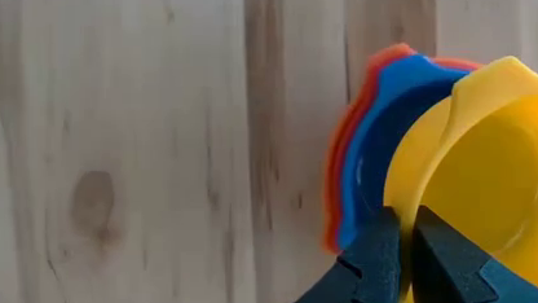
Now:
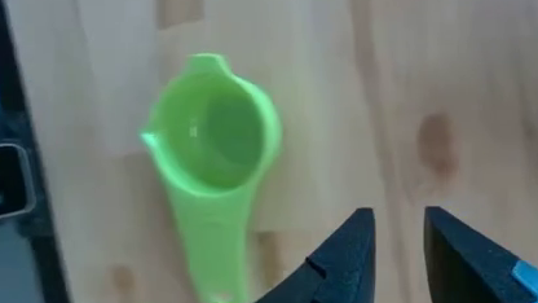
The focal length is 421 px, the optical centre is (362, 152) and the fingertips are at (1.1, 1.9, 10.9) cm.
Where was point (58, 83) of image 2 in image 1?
out of view
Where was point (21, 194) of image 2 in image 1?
out of view
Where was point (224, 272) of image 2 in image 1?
out of view
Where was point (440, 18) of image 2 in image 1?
[116, 50]
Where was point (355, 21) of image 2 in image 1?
out of view
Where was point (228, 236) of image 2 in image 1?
out of view
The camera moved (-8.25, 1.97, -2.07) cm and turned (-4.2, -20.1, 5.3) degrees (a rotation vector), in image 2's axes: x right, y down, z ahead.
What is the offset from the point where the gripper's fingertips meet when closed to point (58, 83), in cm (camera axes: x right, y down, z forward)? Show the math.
Same point in image 1: out of view, so can't triangulate
Depth by eye: about 26.1 cm
Right of the camera: about -19.1 cm
Down from the camera: about -4.4 cm
From the fingertips = (right, down, depth) - fingertips = (-19.1, -4.4, 26.1) - (1.1, 1.9, 10.9) = (-20.2, -6.3, 15.2) cm
Between the fingers? no
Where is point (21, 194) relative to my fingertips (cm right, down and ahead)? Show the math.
Same point in image 1: out of view, so can't triangulate
Depth by eye: about 25.4 cm
Right of the camera: about -20.9 cm
Down from the camera: about 2.6 cm
From the fingertips = (right, down, depth) - fingertips = (-20.9, 2.6, 25.4) - (1.1, 1.9, 10.9) = (-22.0, 0.7, 14.5) cm
Between the fingers? no
